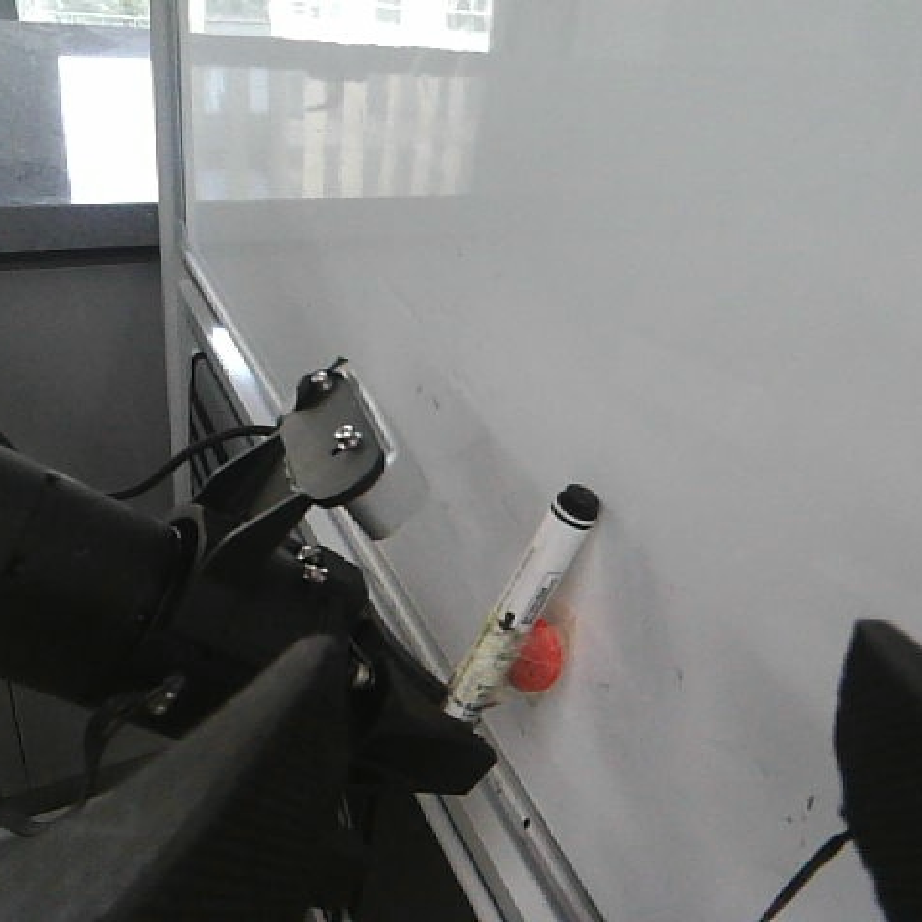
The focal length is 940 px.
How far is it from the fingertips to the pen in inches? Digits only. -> 8.4
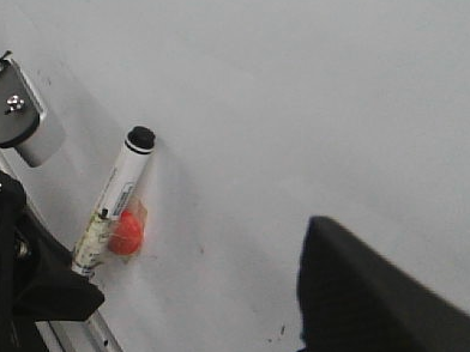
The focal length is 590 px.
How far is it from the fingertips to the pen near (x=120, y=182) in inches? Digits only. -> 8.2
